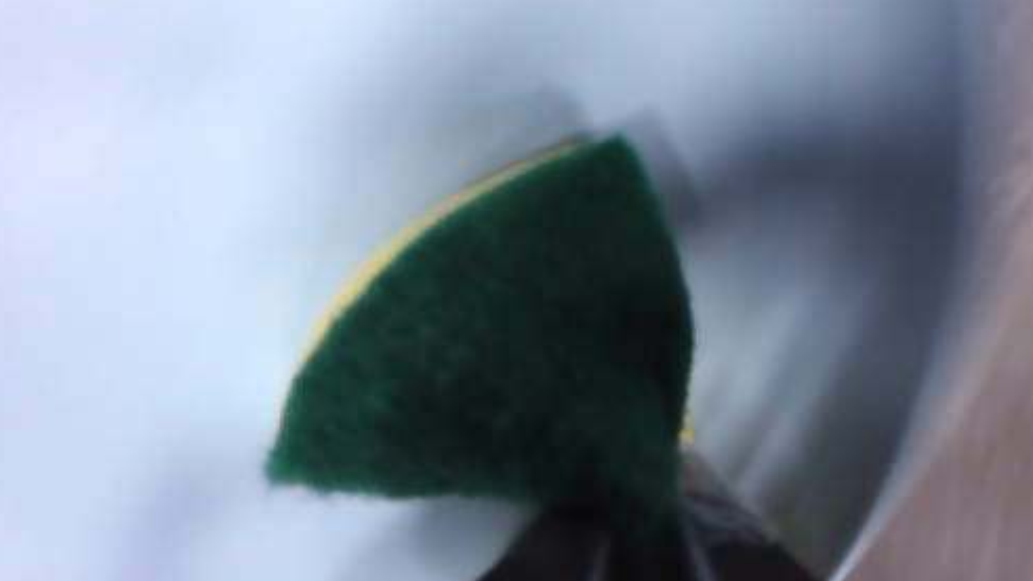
Prompt: In this image, is the sponge narrower than 80 millimetres?
Response: Yes.

